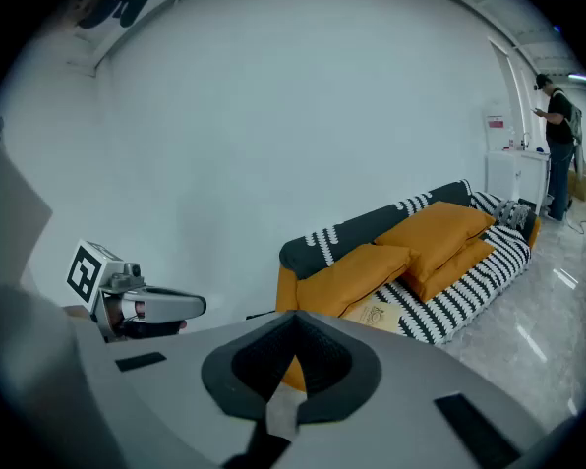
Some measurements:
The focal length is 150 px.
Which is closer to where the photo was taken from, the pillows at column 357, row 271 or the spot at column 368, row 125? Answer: the pillows at column 357, row 271
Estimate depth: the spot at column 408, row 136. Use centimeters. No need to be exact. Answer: Maybe 68cm.
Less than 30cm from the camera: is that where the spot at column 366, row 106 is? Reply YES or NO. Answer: NO
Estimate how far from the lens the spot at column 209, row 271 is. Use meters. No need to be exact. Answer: I'd estimate 0.95m.
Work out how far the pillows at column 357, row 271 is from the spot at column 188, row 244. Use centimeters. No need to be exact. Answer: Looks like 102cm.
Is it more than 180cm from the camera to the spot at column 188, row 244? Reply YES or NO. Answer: NO
